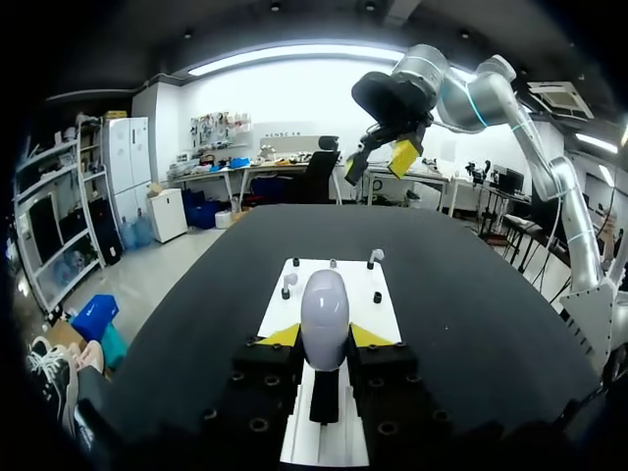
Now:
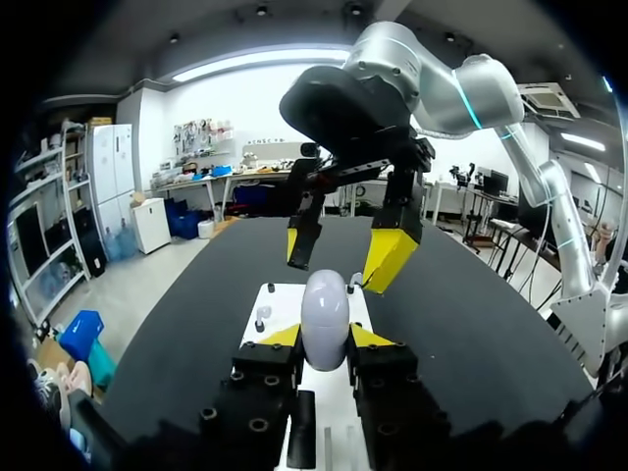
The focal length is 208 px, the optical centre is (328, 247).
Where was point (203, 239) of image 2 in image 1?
[220, 229]
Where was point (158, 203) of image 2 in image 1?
[175, 193]
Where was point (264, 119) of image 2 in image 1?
[282, 112]
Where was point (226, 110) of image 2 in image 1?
[243, 103]
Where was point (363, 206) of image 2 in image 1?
[380, 200]
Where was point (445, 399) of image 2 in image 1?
[458, 371]
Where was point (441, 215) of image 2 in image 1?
[456, 212]
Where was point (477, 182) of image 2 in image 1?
[492, 179]
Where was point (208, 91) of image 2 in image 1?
[225, 85]
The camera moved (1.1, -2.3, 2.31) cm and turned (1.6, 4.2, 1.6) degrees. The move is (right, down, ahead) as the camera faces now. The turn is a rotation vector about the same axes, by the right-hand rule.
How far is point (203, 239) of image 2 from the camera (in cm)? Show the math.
Same point in image 1: (220, 229)
Lens distortion: too large to triangulate
Depth ≈ 229.4 cm
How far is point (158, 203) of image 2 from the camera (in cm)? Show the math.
Same point in image 1: (175, 193)
Lens distortion: too large to triangulate
Depth ≈ 187.0 cm
